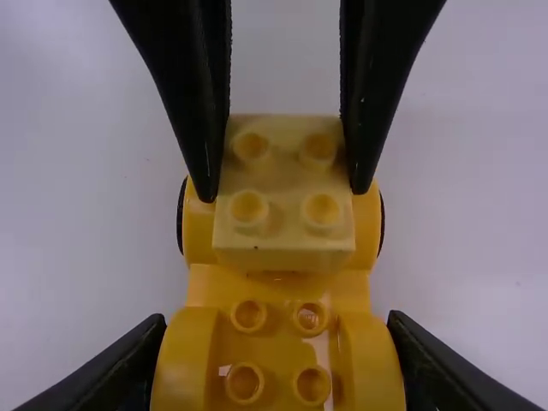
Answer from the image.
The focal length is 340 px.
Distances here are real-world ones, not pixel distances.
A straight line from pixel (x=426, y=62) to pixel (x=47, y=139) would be 17.9 cm long.
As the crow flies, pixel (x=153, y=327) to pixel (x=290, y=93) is 11.5 cm.
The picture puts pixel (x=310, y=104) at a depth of 15.2 cm.
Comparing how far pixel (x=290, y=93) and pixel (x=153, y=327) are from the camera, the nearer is pixel (x=153, y=327).
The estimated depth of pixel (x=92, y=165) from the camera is 13.1 cm.
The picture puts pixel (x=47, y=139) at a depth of 13.5 cm.
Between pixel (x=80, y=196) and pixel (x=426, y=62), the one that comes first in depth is pixel (x=80, y=196).
